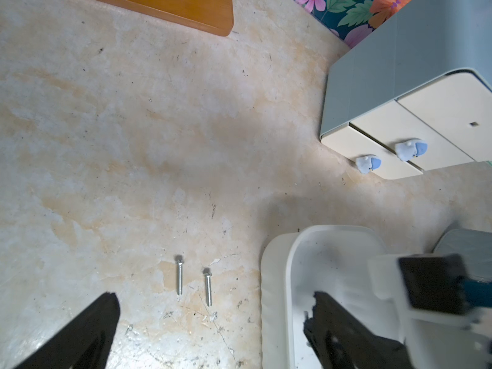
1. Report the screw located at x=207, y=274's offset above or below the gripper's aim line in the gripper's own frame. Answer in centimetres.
9.8 cm down
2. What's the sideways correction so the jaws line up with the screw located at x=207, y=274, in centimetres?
1.4 cm to the left
